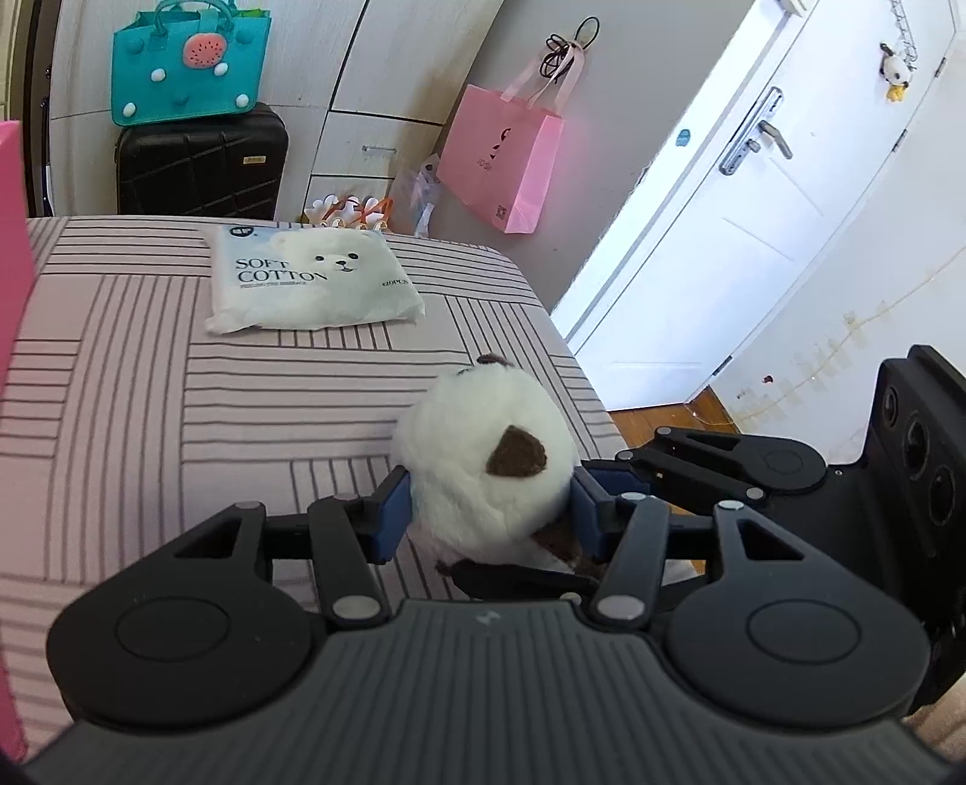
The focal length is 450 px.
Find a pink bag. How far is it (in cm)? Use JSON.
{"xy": [505, 140], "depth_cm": 83.6}
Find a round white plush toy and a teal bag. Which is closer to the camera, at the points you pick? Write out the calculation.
Round white plush toy: at (488, 451), depth ≈ 14.4 cm
Teal bag: at (179, 64), depth ≈ 49.1 cm
Compare the depths: 14.4 < 49.1
Answer: round white plush toy
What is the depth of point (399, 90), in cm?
95.1
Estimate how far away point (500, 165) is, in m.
0.850
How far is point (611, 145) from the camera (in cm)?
71.9
